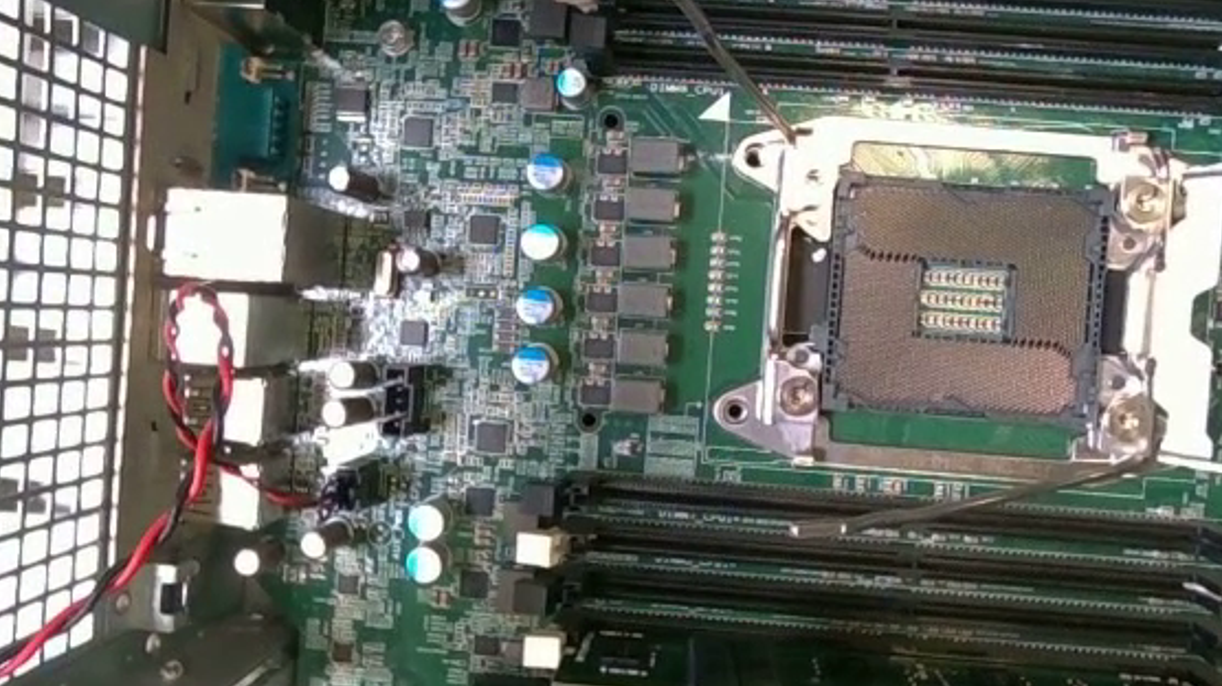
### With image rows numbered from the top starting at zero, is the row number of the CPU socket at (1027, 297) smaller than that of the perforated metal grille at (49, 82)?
no

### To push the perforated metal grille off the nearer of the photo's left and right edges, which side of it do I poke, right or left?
right

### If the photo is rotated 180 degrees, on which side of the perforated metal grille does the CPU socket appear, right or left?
left

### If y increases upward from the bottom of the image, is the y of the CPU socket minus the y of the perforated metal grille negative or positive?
negative

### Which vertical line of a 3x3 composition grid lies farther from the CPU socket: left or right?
left

